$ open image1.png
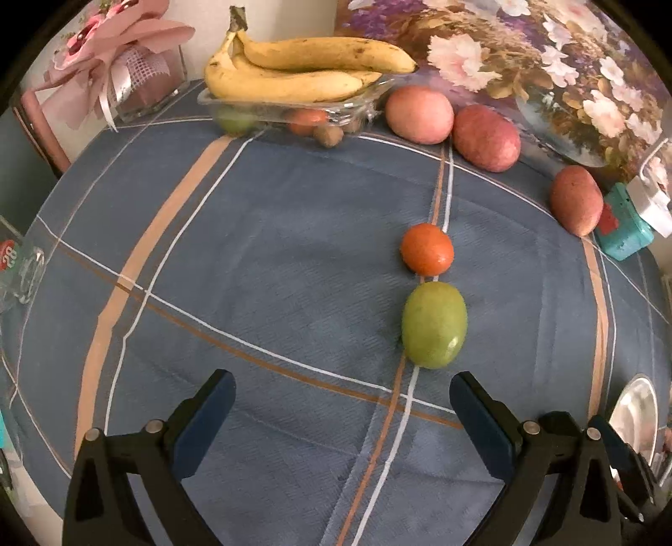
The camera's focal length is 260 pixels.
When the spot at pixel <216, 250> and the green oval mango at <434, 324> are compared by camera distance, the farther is the spot at pixel <216, 250>.
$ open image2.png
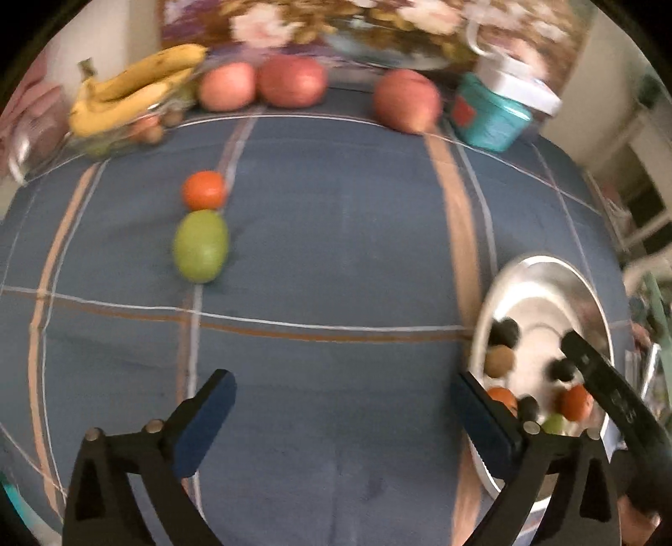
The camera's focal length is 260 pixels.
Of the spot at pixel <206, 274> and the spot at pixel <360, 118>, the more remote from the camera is the spot at pixel <360, 118>.
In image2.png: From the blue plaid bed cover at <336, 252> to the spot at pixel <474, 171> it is 0.19 metres.
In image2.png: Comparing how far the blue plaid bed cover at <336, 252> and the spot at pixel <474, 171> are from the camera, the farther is the spot at pixel <474, 171>.
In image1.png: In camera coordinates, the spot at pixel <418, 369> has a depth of 0.15 metres.
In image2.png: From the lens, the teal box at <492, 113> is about 0.20 metres away.
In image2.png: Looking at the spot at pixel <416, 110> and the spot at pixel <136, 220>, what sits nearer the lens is the spot at pixel <136, 220>.
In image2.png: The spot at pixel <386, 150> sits 0.23 metres from the camera.
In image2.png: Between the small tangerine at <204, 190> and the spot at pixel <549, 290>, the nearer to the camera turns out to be the small tangerine at <204, 190>.
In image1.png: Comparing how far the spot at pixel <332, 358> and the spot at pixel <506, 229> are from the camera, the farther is the spot at pixel <506, 229>.
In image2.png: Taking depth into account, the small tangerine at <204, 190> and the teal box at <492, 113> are 0.31 metres apart.
